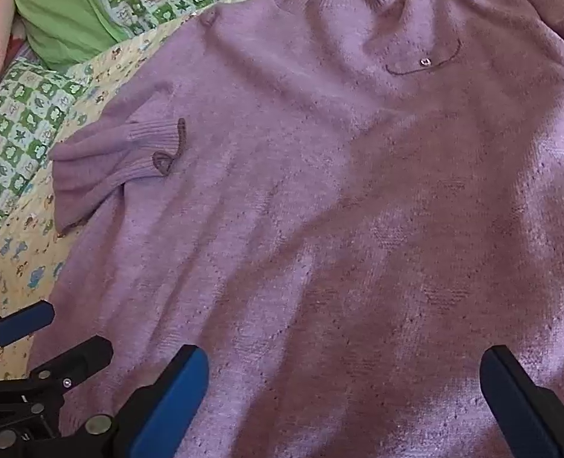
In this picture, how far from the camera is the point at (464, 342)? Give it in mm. 134 millimeters
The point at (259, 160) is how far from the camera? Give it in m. 0.270 meters
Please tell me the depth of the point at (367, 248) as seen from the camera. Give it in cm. 19.0 centimeters
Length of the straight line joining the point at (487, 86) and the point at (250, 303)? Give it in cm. 21.6 centimeters
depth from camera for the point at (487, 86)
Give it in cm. 22.1 centimeters
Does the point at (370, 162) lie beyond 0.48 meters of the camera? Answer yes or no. No
